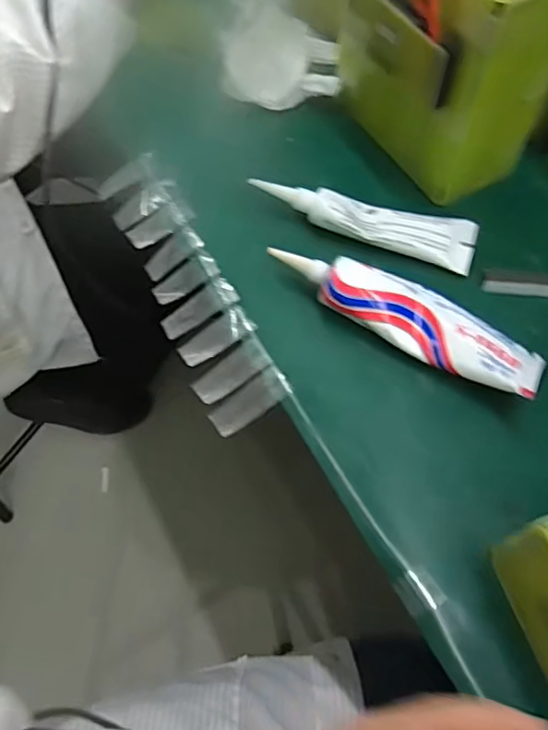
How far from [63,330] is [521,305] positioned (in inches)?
21.34

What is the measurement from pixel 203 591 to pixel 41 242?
0.682 metres

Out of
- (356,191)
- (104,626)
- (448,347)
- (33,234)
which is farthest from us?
(104,626)

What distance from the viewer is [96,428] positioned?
1078mm

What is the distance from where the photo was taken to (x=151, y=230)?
41.2 cm

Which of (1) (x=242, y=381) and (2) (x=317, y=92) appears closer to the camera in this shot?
(1) (x=242, y=381)

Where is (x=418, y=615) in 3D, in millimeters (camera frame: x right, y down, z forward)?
(73, 127, 295)

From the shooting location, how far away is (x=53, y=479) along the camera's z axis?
1.121 metres

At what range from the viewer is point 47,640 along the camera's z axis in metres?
1.076

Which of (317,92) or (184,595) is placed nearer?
(317,92)

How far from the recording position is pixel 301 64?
438 millimetres

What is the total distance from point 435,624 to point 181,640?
750 millimetres

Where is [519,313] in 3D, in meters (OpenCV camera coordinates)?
(0.158, -0.033, 0.366)

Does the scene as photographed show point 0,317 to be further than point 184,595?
No

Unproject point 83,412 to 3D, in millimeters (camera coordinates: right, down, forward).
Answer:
(-330, 81, 1009)

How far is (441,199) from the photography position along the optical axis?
1.327 ft

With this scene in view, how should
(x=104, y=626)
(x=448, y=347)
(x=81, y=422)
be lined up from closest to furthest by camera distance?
1. (x=448, y=347)
2. (x=104, y=626)
3. (x=81, y=422)

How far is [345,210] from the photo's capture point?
38.6 cm

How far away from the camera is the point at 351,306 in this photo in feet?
1.140

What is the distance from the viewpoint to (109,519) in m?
1.112

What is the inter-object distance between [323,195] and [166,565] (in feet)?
2.508

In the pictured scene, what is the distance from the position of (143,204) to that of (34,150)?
0.353 ft

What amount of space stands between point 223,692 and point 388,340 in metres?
0.299
